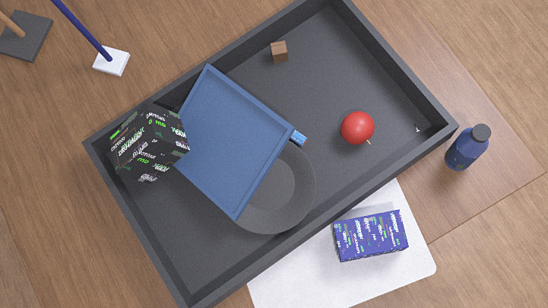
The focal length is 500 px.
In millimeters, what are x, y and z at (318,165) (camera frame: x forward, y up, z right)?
(1001, -23, 89)

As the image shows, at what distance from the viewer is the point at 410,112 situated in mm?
1011

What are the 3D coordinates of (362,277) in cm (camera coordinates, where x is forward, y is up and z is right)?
(93.6, -23.1, 16.4)

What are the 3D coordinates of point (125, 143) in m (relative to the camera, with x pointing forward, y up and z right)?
(0.932, 0.020, -0.272)

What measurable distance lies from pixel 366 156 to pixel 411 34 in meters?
0.286

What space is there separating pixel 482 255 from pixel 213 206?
3.110 ft

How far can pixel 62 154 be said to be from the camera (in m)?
1.070

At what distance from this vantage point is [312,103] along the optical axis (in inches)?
40.91

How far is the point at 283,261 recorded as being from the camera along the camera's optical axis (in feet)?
3.149

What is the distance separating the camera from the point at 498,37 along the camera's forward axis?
1721 millimetres

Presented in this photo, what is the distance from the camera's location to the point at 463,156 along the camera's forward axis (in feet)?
2.904

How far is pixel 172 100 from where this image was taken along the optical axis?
103.5cm

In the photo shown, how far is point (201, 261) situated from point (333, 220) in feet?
0.873

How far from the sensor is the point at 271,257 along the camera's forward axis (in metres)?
0.890

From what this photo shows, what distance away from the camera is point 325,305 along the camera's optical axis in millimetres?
929

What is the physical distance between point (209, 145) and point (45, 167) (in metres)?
0.373

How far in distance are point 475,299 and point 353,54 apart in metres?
0.895
